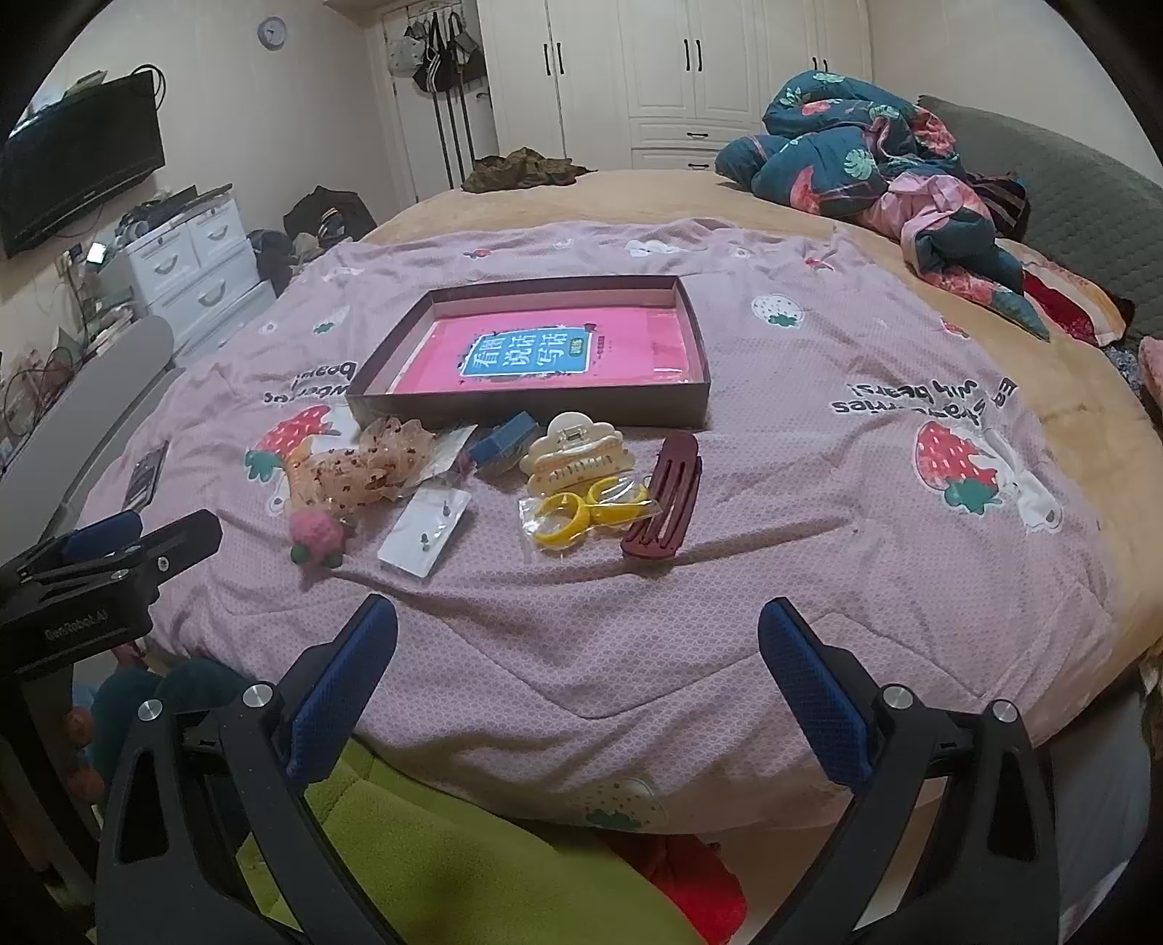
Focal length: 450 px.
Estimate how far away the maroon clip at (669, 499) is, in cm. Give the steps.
Actual span ≈ 3.1 cm
Edge pixels: (649, 491), (693, 510)
Span in the image = √((693 - 649)² + (510 - 491)²) = 48 px
Depth = focal length × actual span / span in the image = 450 × 3.1 / 48 = 29.1 cm
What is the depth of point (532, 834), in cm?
20.3
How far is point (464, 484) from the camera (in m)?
0.304
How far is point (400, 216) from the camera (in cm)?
117.3
